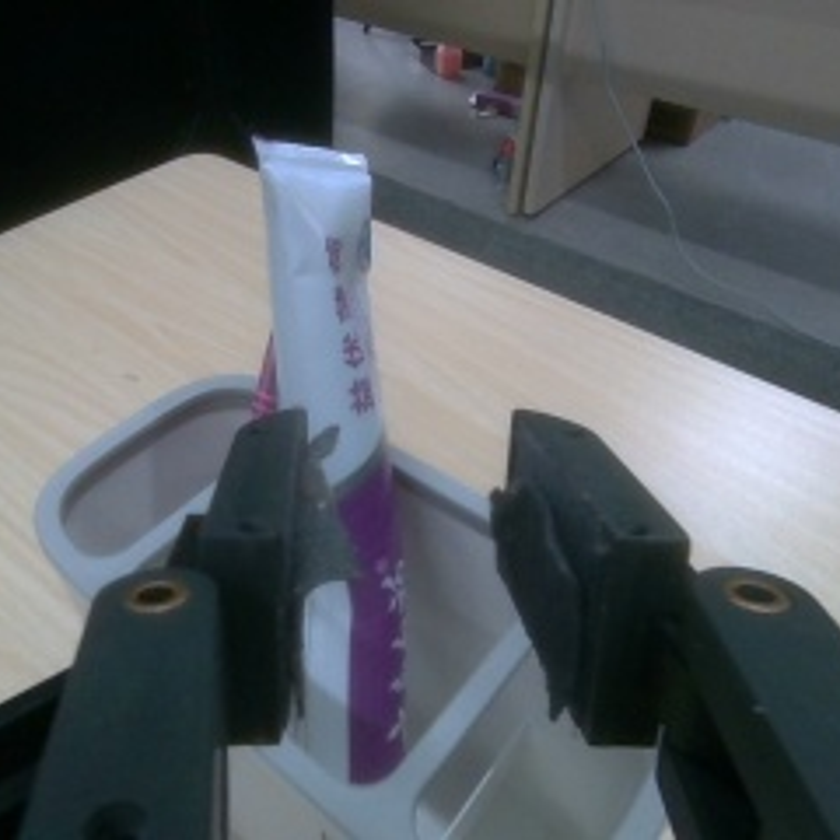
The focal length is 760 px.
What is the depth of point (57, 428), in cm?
36.8
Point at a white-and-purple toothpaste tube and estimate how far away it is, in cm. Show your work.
Pixel: (316, 180)
Opposite edges: (316, 148), (357, 780)
Apparent span = √((357 − 316)² + (780 − 148)²) = 633 px
True span ≈ 12.5 cm
Depth = focal length × true span ÷ apparent span = 760 × 12.5 ÷ 633 = 15.0 cm
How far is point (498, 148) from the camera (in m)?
2.013
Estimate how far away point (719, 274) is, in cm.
158.6
